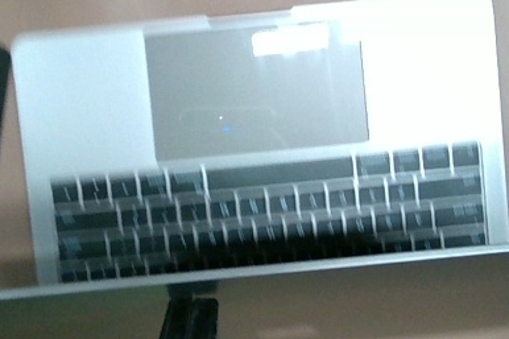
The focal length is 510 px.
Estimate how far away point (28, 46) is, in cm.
32.3
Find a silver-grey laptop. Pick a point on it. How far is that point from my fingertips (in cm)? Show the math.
Where the fingertips would meet: pixel (193, 329), depth ~ 16.4 cm
Silver-grey laptop: pixel (305, 136), depth ~ 32.3 cm
Ahead = object depth - fingertip depth = 32.3 - 16.4 = 15.9 cm
Right of the fingertips ~ 6.0 cm
Down from the fingertips ~ -6.2 cm
Straight-line distance = sqrt(ahead**2 + right**2 + down**2) = sqrt(15.9**2 + 6.0**2 + (-6.2)**2) = 18.1 cm
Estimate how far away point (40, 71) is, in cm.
32.4
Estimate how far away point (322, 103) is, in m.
0.322
